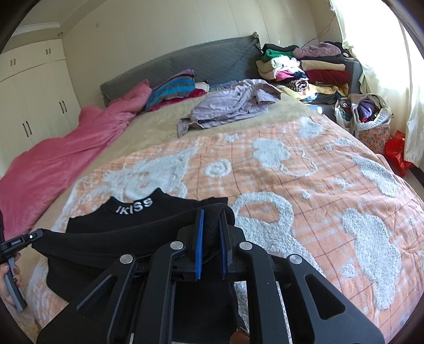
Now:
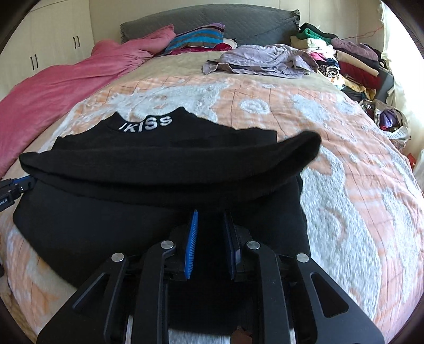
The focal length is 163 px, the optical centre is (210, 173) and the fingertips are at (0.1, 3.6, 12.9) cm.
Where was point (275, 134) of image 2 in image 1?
[225, 201]
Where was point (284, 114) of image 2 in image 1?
[243, 169]
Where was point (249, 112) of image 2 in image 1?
[212, 177]
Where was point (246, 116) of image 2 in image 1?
[209, 182]
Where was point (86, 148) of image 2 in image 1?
[94, 230]
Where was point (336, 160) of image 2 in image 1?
[285, 204]
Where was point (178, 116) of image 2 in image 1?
[156, 198]
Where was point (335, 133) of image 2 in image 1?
[289, 174]
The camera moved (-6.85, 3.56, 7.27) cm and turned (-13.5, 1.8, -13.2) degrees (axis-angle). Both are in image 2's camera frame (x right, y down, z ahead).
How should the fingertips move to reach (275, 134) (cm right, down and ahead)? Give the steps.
In image 1: (225, 201)
Lens distortion: too large to triangulate
Estimated depth ≈ 18.9 cm
Right of the camera ≈ 8.1 cm
Down from the camera ≈ -5.0 cm
From the fingertips = (right, down, depth) − fingertips = (8.1, -5.0, 18.9) − (0.1, 3.6, 12.9) = (8.0, -8.6, 6.0) cm
Between the fingers? no
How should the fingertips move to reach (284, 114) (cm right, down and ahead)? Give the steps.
In image 1: (243, 169)
Lens distortion: too large to triangulate
Estimated depth ≈ 26.7 cm
Right of the camera ≈ 13.7 cm
Down from the camera ≈ -11.1 cm
From the fingertips = (right, down, depth) − fingertips = (13.7, -11.1, 26.7) − (0.1, 3.6, 12.9) = (13.6, -14.7, 13.8) cm
Between the fingers? no
